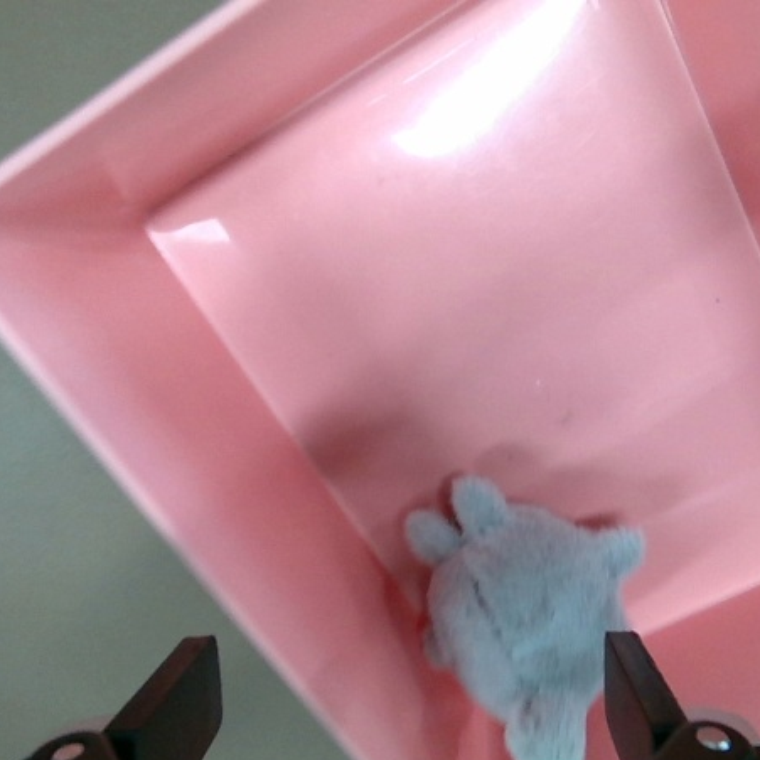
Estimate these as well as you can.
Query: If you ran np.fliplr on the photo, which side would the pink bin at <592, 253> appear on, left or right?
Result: Left.
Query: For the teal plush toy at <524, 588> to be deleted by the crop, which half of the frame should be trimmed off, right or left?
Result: Right.
